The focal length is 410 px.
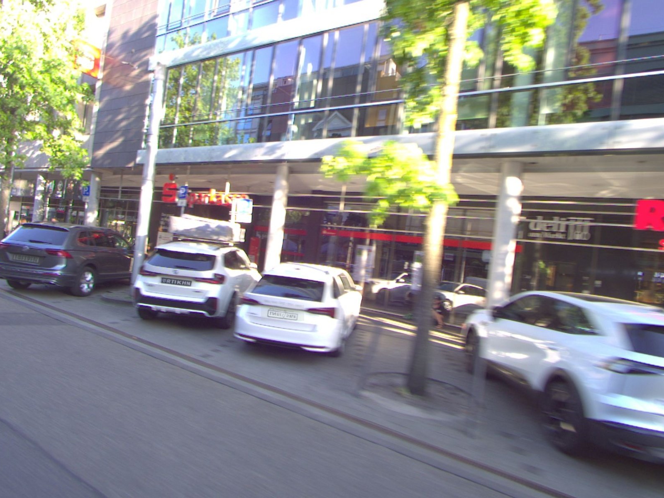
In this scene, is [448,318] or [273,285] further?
[448,318]

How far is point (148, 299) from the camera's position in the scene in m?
7.62

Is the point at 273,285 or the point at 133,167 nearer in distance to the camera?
the point at 273,285

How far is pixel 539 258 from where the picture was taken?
443 inches

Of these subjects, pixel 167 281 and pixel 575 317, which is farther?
pixel 167 281

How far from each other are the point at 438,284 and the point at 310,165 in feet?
22.7

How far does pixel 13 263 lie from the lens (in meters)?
8.88

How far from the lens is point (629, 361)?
373 cm

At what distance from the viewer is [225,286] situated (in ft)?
25.4

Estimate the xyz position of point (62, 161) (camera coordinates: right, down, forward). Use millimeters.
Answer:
(-9183, -2858, 13802)

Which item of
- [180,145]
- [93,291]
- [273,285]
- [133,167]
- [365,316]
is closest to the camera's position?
[273,285]

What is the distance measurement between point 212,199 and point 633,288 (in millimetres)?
12172

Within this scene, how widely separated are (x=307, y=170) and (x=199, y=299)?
6.17 m

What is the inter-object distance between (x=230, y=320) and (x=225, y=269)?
3.20 ft

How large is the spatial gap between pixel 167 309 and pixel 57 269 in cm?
354

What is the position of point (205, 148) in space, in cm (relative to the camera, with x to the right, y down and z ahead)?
(-418, -316, 1344)

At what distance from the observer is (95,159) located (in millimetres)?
17136

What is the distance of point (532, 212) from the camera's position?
1145 cm

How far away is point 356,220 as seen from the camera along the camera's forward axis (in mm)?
17214

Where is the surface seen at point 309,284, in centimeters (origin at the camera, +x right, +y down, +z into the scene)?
(-36, 54, 655)

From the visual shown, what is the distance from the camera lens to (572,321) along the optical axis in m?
4.69

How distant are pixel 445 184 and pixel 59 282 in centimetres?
853

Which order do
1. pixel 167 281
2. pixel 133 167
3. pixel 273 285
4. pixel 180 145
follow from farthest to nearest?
pixel 180 145, pixel 133 167, pixel 167 281, pixel 273 285
